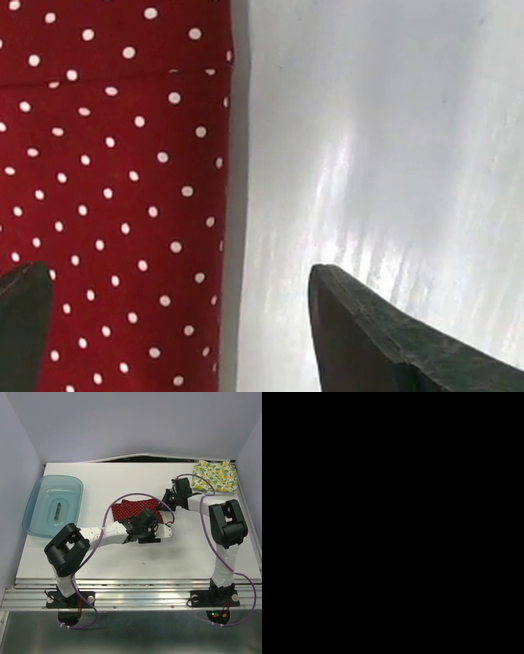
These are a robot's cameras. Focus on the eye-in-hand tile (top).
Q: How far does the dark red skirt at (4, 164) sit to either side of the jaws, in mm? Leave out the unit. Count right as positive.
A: -61
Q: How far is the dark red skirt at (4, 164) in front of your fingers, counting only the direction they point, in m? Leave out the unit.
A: 0.064
